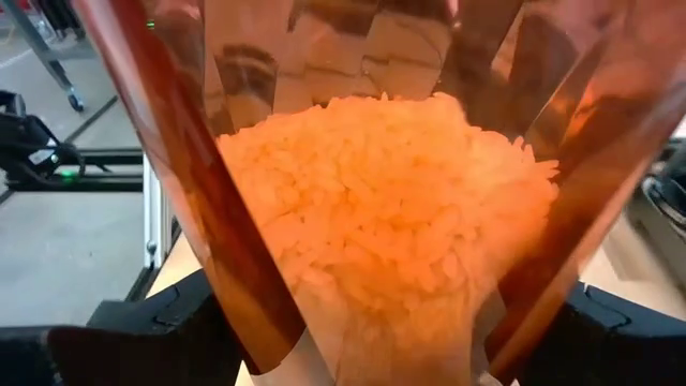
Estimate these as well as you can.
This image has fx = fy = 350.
<question>Say whether the surface at x=638, y=193 sits closer to the lens than the surface at x=85, y=254 does.</question>
<answer>Yes.</answer>
<question>Quick sanity check: the surface at x=196, y=311 more than 5 cm out from the camera?</question>
<answer>Yes.</answer>
<question>Checking: how far is the surface at x=638, y=193 from the surface at x=54, y=296? Round it. Tell me briefly.</question>
<answer>About 175 cm, straight-line.</answer>
<question>75 cm: is the surface at x=44, y=229 farther than that from the camera?</question>
<answer>Yes.</answer>
<question>Let me know whether the surface at x=640, y=292 is farther from the camera than 40 cm.</question>
<answer>No.</answer>
<question>How much more distant from the viewpoint is the surface at x=54, y=296 than the surface at x=630, y=246? Round it. Tell me briefly.</question>
<answer>101 cm more distance.</answer>
<question>Work out how far the surface at x=44, y=229 is from the surface at x=640, y=292. Round it. Tell me briefly.</question>
<answer>Around 209 cm, point to point.</answer>
